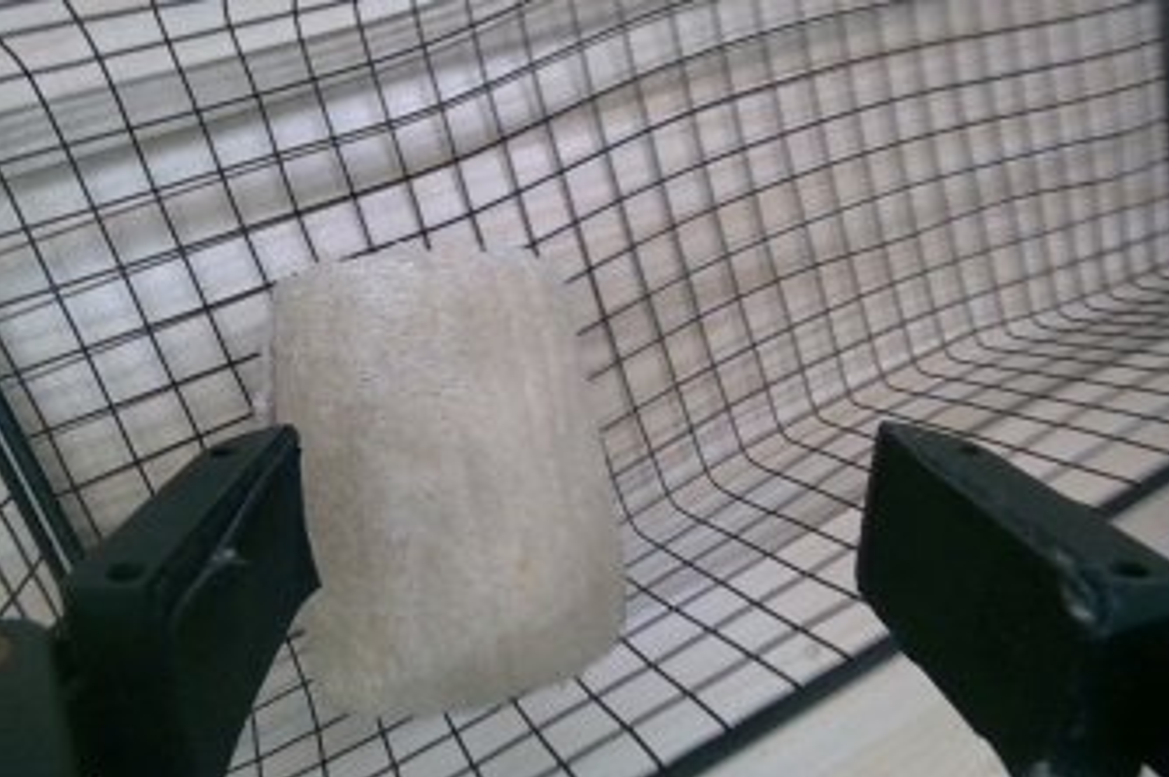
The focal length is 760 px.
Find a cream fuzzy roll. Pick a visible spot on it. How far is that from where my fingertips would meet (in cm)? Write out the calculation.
Where the fingertips would meet: pixel (576, 470), depth ≈ 11.4 cm
Cream fuzzy roll: pixel (425, 383), depth ≈ 12.4 cm
Forward = object depth - fingertip depth = 12.4 - 11.4 = 1.0 cm
Right of the fingertips ≈ -2.4 cm
Down from the fingertips ≈ -1.4 cm
Distance = √(forward² + right² + down²) = √(1.0² + (-2.4)² + (-1.4)²) = 3.0 cm
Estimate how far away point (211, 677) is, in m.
0.070
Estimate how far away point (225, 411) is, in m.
0.169
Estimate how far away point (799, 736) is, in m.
0.239
